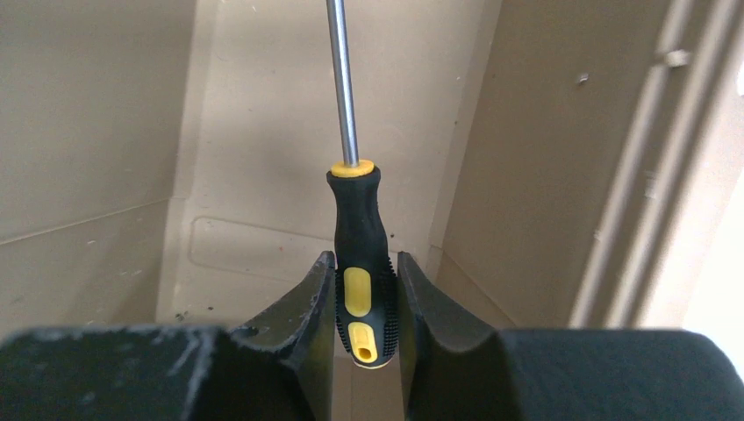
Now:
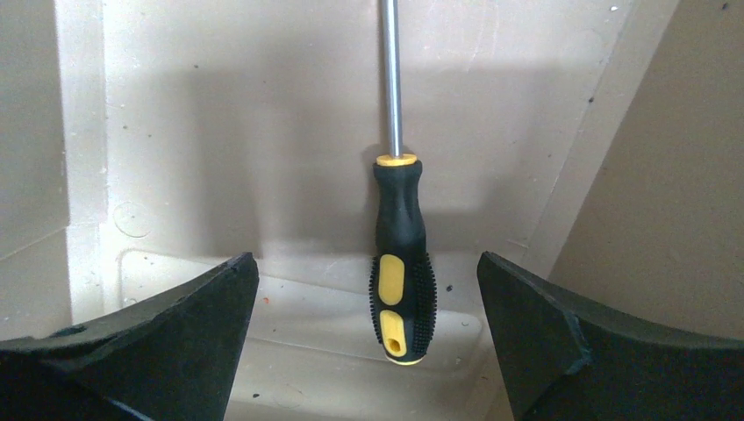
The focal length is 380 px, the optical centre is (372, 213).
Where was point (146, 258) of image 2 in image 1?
[209, 222]
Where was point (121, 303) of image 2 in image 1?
[189, 254]
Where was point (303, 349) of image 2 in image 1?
hidden
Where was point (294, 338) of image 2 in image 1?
[297, 277]
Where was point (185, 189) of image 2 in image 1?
[238, 178]
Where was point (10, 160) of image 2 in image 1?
[160, 152]
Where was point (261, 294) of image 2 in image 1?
[278, 245]
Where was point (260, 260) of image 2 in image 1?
[278, 221]
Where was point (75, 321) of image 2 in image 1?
[162, 263]
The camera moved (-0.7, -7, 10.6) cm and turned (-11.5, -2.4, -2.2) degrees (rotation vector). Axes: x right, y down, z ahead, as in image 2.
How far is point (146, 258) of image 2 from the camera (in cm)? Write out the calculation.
In image 1: (209, 222)
Lens distortion: small
Corrected for the turn = (209, 222) rotated by (11.5, 2.4, 2.2) degrees = (226, 140)
Shift in y = 140 - 258 = -118 px
Pixels from centre = 140 - 213 = -73 px
Depth = (focal length × move down - pixels from centre × move ahead) / shift = (380 × (-7) - (-73) × 10.6) / (-118) = (-2660 - (-773.8)) / (-118) = -1886.2 / (-118) = 16.0 cm
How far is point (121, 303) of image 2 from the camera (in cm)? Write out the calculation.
In image 1: (189, 254)
Lens distortion: small
Corrected for the turn = (189, 254) rotated by (11.5, 2.4, 2.2) degrees = (208, 171)
Shift in y = 171 - 303 = -132 px
Pixels from centre = 171 - 213 = -42 px
Depth = (focal length × move down - pixels from centre × move ahead) / shift = (380 × (-7) - (-42) × 10.6) / (-132) = (-2660 - (-445.2)) / (-132) = -2214.8 / (-132) = 16.8 cm
